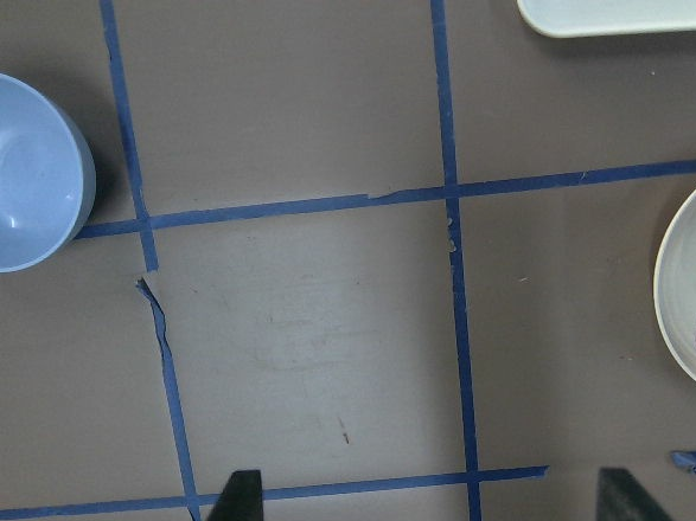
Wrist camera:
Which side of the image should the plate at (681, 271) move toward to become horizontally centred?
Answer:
Left
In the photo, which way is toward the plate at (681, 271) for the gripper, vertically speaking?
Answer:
Up
